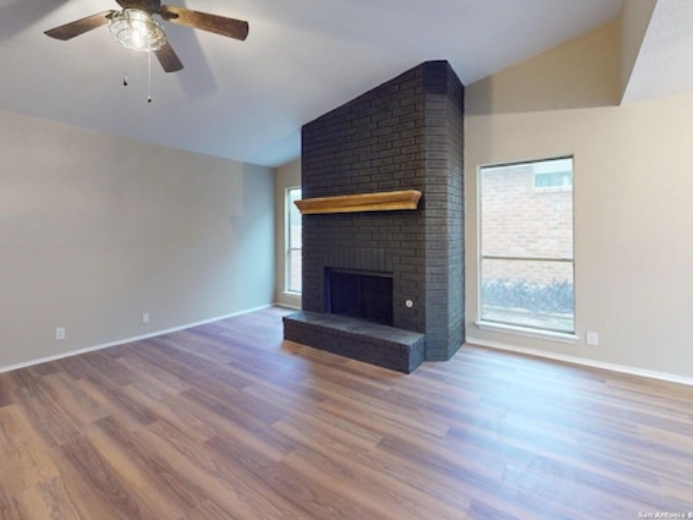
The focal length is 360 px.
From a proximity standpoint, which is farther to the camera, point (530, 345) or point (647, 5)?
point (530, 345)

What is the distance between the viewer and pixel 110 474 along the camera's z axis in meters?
1.79

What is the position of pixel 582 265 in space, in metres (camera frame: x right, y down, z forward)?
(2.20, 0.05, 3.72)

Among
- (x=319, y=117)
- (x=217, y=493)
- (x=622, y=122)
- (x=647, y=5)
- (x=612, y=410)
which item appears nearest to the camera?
(x=217, y=493)

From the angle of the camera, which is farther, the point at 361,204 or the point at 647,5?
the point at 361,204

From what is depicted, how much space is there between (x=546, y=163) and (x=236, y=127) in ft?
11.2

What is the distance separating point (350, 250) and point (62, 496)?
10.7ft

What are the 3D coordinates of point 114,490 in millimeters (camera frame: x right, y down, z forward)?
(-1189, 1178, 1682)

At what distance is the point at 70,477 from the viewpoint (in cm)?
174

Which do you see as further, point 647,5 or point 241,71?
point 241,71

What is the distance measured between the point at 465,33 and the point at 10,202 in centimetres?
439

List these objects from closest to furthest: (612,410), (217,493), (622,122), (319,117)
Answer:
(217,493)
(612,410)
(622,122)
(319,117)

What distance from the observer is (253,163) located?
18.4 ft

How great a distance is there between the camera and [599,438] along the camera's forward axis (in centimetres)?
244

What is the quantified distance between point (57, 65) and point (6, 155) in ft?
3.63

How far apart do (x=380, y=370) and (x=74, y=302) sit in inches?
129

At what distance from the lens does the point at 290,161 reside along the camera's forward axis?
230 inches

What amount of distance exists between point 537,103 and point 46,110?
4.79m

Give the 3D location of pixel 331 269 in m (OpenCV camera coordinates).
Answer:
(-0.22, 0.12, 4.47)

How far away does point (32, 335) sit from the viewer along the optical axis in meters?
3.19

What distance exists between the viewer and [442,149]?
365 cm

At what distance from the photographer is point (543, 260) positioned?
3.94 metres

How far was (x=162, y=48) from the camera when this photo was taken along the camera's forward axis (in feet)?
6.86
